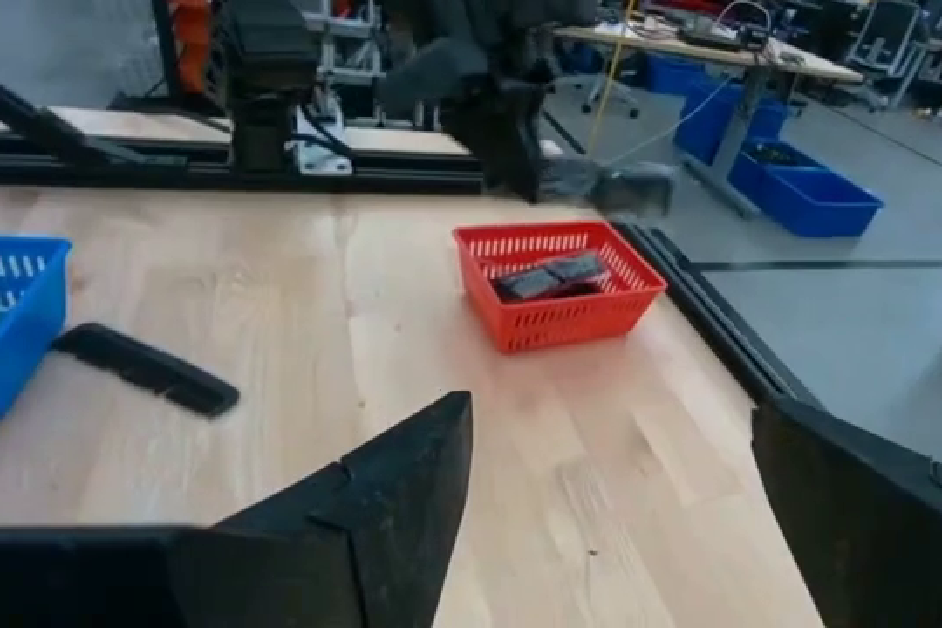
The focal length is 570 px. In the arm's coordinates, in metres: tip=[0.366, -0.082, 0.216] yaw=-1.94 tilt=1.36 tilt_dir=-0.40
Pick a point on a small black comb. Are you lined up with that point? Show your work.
Small black comb: at (93, 342)
Spot straight below the gripper: below the image
Offset right in the image ≈ -0.281 m
Offset up in the image ≈ 0.209 m
Image right, in the arm's axes = (cos(yaw), sin(yaw)) = (cos(-1.94), sin(-1.94)) = (-0.361, -0.933)
Image up, in the arm's axes = (-sin(yaw), cos(yaw)) = (0.933, -0.361)
Move = offset right × image right + offset up × image up = -0.281 × (-0.361, -0.933) + 0.209 × (0.933, -0.361) = (0.296, 0.187) m
New position = tip + move = (0.366, -0.082) + (0.296, 0.187) = (0.662, 0.105) m
Length of the move = √(0.296² + 0.187²) = 0.350 m
Lined up (within 0.02 m)? 0.350 ≥ 0.02, so no
